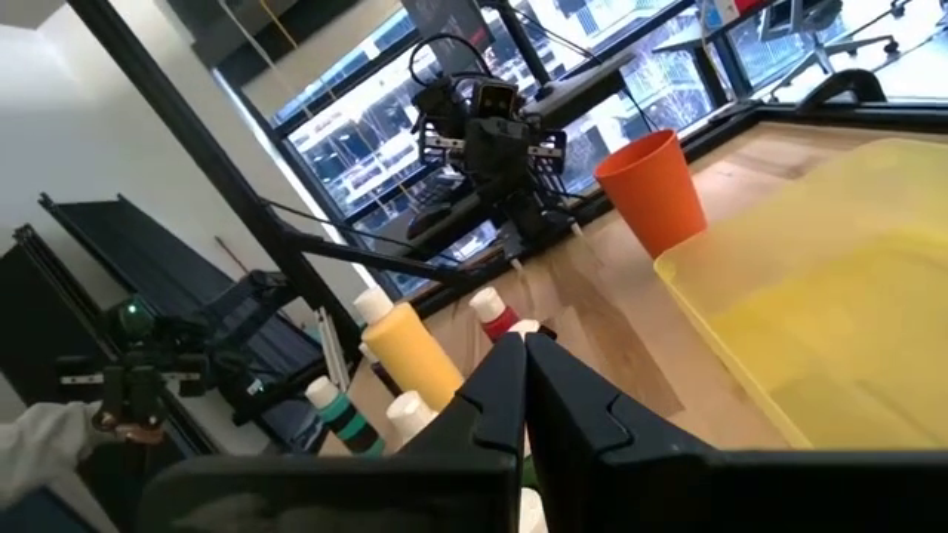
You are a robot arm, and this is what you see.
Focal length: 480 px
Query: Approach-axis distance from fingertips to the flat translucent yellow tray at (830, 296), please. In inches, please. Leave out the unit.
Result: 8.4
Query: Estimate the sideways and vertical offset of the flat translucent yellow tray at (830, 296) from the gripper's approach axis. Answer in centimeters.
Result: 23.4 to the right and 8.2 down
